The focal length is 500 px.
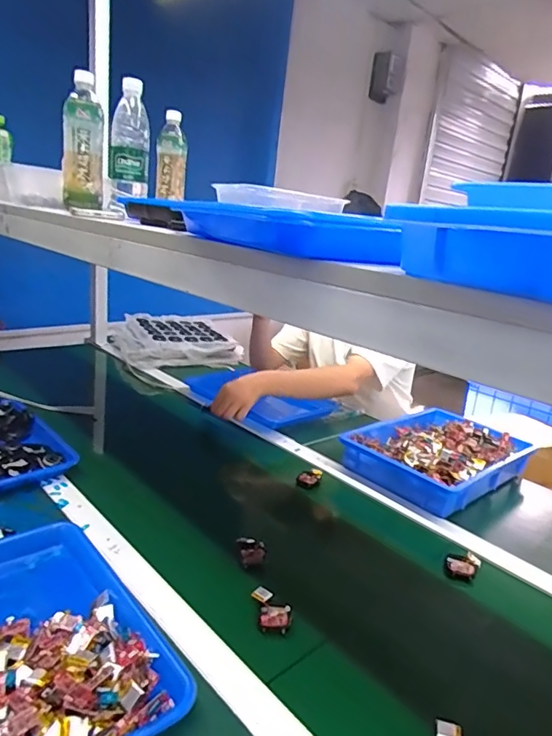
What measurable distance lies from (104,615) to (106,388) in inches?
44.11

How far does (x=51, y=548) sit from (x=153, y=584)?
0.448ft

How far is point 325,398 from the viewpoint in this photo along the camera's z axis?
3.752 ft

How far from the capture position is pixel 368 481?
2.911 ft

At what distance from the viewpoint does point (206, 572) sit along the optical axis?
66.4cm

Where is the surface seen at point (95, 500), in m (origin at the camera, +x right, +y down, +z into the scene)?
(-0.308, 0.225, 0.854)

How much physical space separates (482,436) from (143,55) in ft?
4.624

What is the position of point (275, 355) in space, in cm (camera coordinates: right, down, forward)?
(-0.1, -3.5, 138.1)

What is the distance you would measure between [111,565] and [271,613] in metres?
0.210

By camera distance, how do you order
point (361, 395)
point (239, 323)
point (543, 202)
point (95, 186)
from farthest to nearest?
point (239, 323)
point (361, 395)
point (95, 186)
point (543, 202)

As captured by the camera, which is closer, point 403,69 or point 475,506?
point 475,506

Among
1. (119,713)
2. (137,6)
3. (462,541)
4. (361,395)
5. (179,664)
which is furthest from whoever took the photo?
(137,6)

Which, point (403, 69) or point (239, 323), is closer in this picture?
point (239, 323)

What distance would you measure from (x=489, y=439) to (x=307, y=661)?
656 mm

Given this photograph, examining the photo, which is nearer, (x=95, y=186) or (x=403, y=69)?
(x=95, y=186)

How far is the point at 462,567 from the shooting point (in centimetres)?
68.8

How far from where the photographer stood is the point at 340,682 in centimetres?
52.2

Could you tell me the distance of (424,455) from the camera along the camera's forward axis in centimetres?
92.8

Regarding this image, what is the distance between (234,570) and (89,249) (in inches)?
17.82

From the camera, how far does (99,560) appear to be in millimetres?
646

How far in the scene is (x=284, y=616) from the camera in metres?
0.570

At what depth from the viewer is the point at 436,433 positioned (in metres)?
1.046

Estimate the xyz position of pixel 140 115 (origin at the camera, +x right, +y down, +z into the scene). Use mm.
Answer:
(-223, -416, 829)
